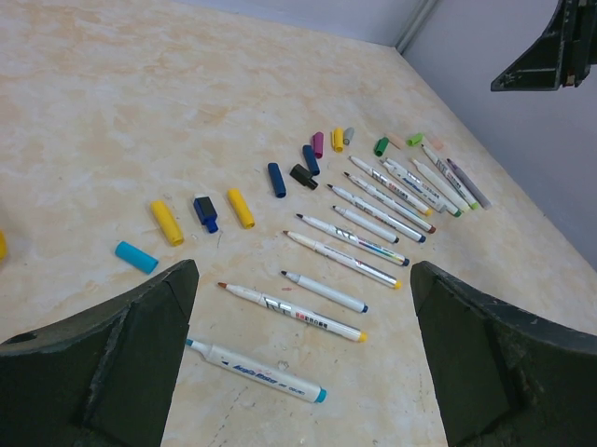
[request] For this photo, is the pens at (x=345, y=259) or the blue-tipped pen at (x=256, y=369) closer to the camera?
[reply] The blue-tipped pen.
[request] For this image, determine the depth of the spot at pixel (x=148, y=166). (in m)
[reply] Roughly 0.338 m.
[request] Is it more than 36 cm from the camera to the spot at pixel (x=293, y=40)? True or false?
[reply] True.
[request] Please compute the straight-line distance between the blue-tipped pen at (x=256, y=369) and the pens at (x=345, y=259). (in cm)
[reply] Roughly 14.5 cm.
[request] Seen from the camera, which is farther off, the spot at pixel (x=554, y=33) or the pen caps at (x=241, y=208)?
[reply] The spot at pixel (x=554, y=33).
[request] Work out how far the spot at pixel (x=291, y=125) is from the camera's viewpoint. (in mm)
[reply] Roughly 475 mm.
